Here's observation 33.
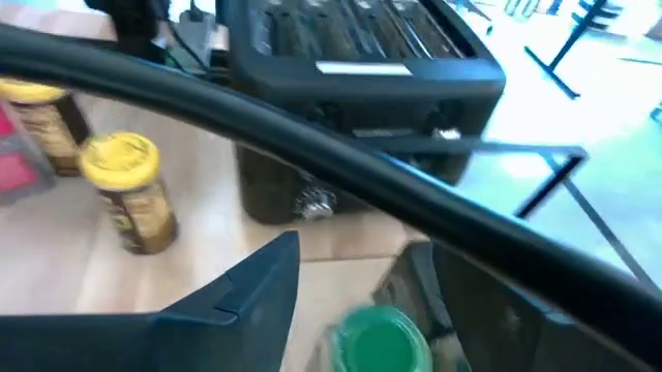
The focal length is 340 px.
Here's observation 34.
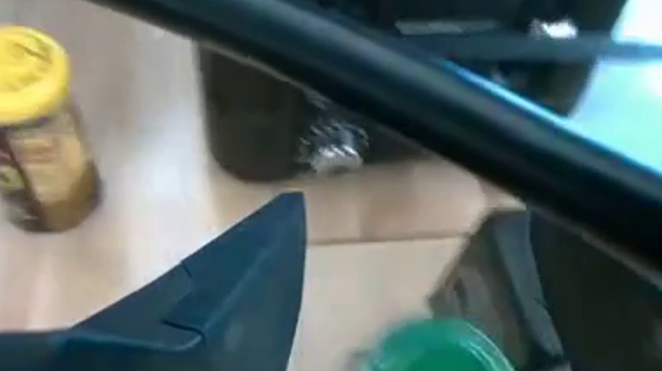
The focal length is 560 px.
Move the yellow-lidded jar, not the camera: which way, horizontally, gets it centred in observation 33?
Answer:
Right
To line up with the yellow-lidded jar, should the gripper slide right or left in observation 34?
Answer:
Left
